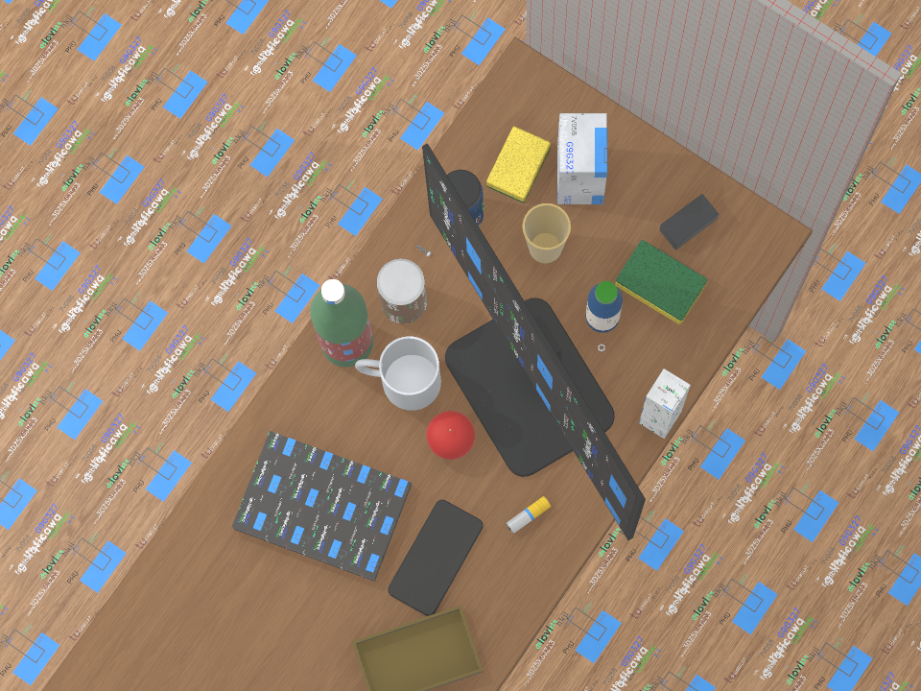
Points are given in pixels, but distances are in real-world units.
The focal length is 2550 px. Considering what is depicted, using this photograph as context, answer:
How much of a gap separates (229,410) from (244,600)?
989 mm

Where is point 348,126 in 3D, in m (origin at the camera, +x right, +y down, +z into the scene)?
(-0.202, -0.396, 4.611)

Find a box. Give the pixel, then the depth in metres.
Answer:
(689, 222), 3.621 metres

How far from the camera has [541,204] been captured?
11.634ft

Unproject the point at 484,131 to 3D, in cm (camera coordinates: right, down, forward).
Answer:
(3.5, -31.0, 369.0)

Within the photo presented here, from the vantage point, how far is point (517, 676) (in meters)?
4.388

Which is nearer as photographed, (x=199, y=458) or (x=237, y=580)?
(x=237, y=580)

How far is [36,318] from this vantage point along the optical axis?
454.3cm

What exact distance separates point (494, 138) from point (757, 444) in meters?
1.028

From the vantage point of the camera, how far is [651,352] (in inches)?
142.25

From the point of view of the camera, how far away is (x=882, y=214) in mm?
4556

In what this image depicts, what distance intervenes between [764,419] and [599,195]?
0.988 meters

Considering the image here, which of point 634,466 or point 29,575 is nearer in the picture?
point 634,466

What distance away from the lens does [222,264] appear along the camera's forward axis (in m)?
4.559

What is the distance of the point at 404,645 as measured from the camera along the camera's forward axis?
11.568 feet

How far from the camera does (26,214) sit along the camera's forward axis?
15.045 ft

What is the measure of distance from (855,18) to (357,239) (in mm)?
992
